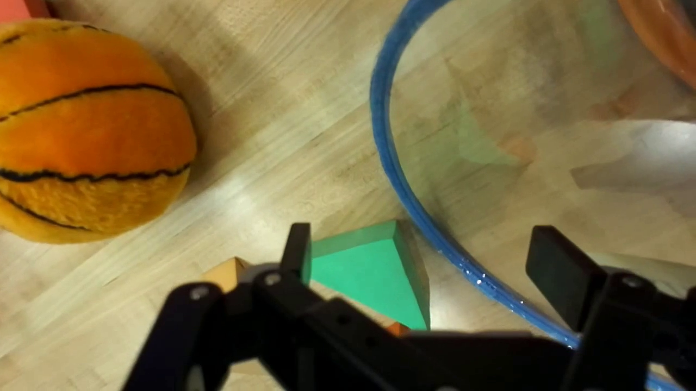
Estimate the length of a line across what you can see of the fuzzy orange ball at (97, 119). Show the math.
True span: about 12.5 cm
Endpoints: (97, 28), (97, 239)
Apparent span = 239 - 28 = 211 px
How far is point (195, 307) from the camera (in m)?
0.099
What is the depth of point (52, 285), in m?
0.360
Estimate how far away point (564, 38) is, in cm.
23.8
